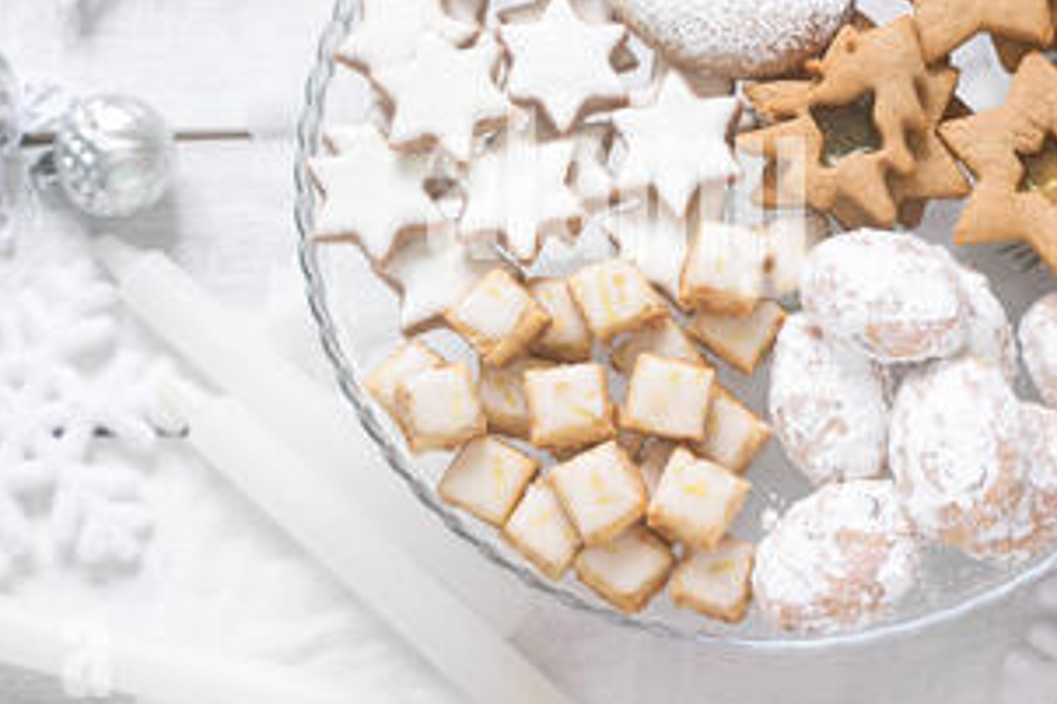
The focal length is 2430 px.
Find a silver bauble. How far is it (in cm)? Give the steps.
Pixel: (113, 155)
Opposite edges: (78, 103), (145, 208)
Size in the image = √((145 - 78)² + (208 - 103)²) = 125 px
Physical size ≈ 4.0 cm
Distance from the camera = focal length · physical size / size in the image = 2430 · 4.0 / 125 = 77.8 cm
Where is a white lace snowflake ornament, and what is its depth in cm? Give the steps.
Pixel: (22, 425)
Opposite edges: (15, 576), (29, 274)
Size in the image = √((29 - 15)² + (576 - 274)²) = 302 px
Physical size ≈ 9.9 cm
Distance from the camera = focal length · physical size / size in the image = 2430 · 9.9 / 302 = 79.7 cm
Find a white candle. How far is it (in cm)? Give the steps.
Pixel: (302, 422)
Opposite edges: (96, 239), (523, 618)
Size in the image = √((523 - 96)² + (618 - 239)²) = 571 px
Physical size ≈ 18.7 cm
Distance from the camera = focal length · physical size / size in the image = 2430 · 18.7 / 571 = 79.6 cm
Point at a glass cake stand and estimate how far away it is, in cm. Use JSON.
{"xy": [1009, 271], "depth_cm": 75.9}
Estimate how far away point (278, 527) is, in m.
0.799
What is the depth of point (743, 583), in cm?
72.7
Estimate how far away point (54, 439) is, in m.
0.799
